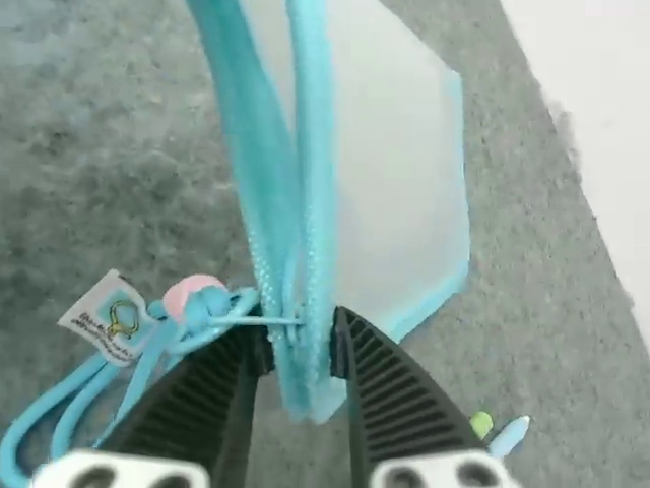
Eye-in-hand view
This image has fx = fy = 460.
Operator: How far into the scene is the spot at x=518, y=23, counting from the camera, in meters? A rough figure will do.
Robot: 0.41 meters
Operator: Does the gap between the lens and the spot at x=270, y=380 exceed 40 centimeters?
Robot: no
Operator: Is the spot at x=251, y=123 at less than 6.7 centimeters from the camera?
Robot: no
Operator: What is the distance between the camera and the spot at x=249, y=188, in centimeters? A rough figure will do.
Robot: 11 centimeters
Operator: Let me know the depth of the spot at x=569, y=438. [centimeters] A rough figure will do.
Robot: 32 centimeters
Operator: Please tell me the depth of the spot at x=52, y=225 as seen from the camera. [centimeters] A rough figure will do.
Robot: 18 centimeters
